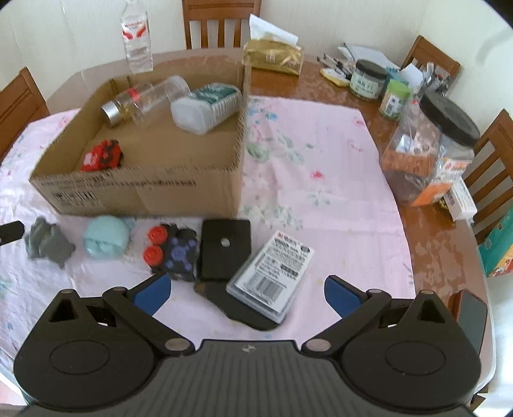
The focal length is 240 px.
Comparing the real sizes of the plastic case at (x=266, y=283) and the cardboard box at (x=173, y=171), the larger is the cardboard box.
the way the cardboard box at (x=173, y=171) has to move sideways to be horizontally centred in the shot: right.
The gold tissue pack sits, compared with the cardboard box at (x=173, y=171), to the right in the photo.
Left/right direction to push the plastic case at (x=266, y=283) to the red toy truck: left.
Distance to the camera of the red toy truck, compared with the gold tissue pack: closer.
